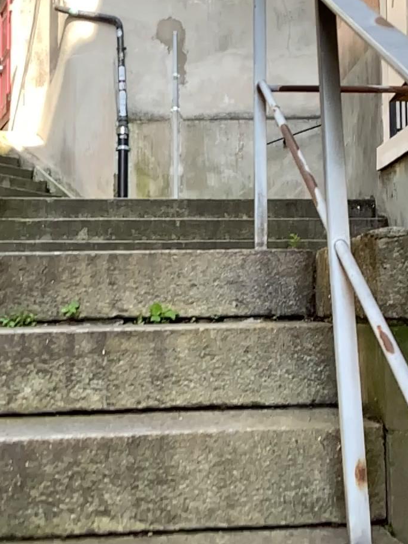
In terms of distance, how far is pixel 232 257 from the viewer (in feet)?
7.90

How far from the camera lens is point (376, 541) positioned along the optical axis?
1553mm

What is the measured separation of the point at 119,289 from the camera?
7.52 ft

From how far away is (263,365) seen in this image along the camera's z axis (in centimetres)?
199

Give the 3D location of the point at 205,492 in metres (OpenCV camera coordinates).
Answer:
(0.00, 0.37, 1.66)

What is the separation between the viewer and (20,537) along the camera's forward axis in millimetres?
1629

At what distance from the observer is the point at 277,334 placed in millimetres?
2069

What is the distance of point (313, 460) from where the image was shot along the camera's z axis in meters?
1.70

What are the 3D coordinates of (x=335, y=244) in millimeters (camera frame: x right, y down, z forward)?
(207, -43, 1503)

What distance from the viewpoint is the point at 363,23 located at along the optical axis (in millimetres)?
1304

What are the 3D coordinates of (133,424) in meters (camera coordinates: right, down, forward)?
(-0.13, 0.27, 1.77)

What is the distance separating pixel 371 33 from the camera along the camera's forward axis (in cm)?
128
